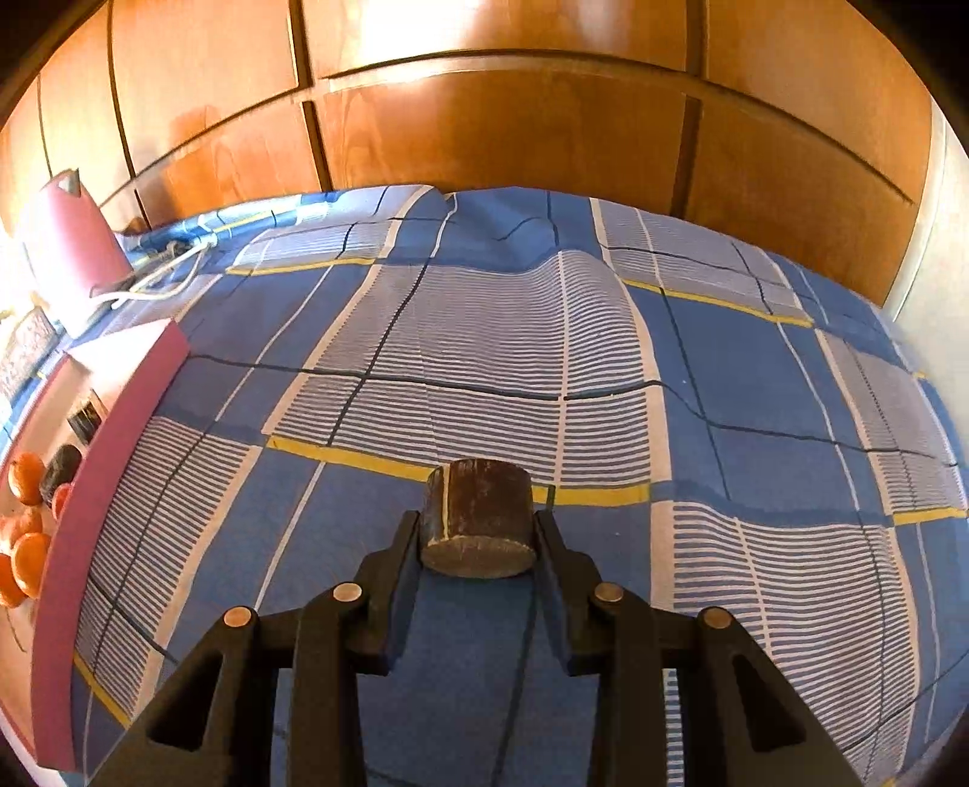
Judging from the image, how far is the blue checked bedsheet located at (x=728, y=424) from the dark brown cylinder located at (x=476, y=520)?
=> 13.0 cm.
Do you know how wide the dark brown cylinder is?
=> 3.1 cm.
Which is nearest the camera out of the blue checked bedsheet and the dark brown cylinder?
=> The dark brown cylinder.
